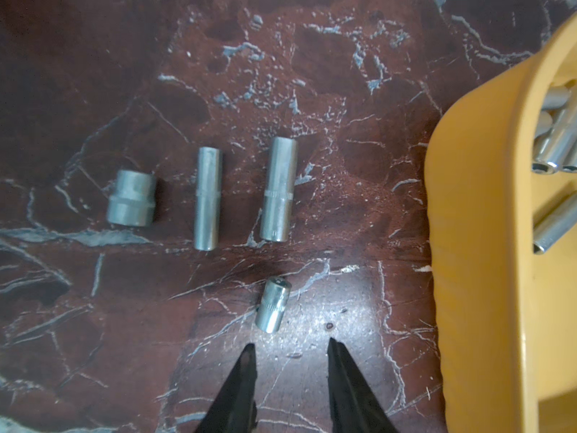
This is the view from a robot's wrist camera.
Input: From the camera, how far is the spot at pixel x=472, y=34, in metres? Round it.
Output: 0.14 m
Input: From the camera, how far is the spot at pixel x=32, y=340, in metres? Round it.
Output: 0.13 m
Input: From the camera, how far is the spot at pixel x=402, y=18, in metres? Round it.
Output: 0.13 m
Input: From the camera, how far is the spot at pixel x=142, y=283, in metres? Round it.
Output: 0.13 m
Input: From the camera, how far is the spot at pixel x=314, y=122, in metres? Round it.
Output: 0.13 m
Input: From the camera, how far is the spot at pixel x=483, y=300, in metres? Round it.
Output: 0.10 m
